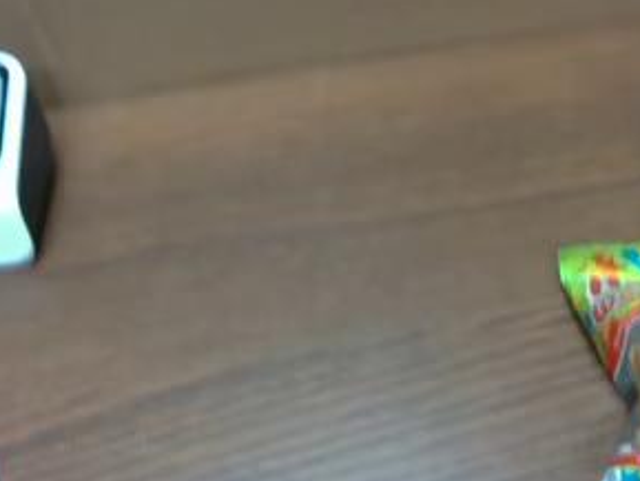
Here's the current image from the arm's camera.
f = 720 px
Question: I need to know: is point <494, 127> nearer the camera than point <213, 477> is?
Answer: no

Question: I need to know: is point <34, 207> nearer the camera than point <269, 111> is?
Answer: yes

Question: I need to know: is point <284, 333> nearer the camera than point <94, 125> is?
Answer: yes

